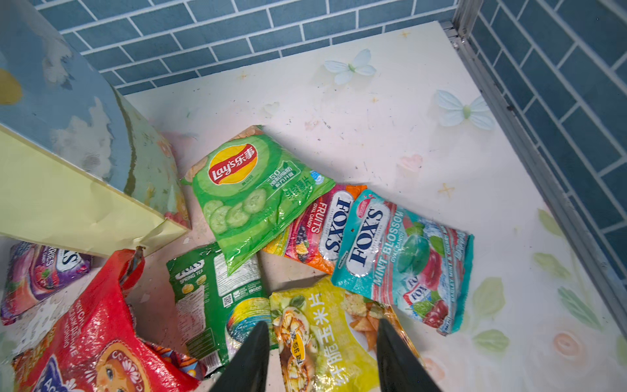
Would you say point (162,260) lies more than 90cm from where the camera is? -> no
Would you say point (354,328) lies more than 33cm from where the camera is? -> no
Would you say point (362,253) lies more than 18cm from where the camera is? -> yes
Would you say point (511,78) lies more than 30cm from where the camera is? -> yes
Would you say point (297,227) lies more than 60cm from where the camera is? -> no
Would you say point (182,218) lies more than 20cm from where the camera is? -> yes
